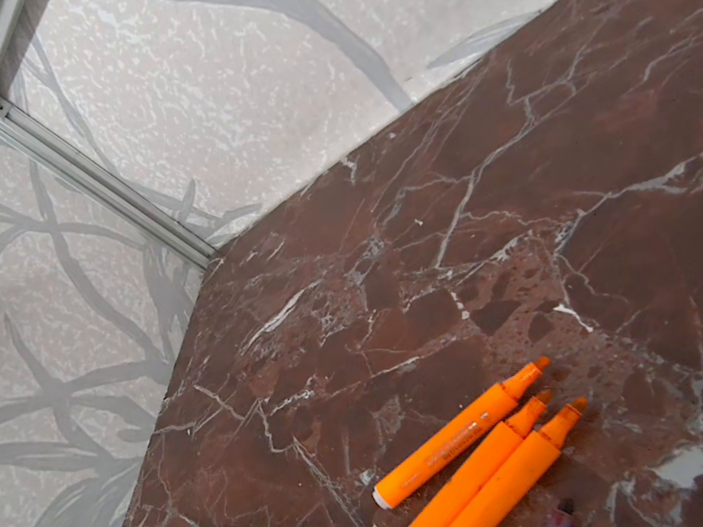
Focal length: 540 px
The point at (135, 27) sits 23.0 in from the camera.
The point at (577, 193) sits 14.8 in from the camera.
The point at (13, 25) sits 22.5 in from the camera.
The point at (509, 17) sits 21.8 in from the camera.
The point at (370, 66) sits 23.8 in from the camera.
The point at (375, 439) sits 14.8 in from the camera.
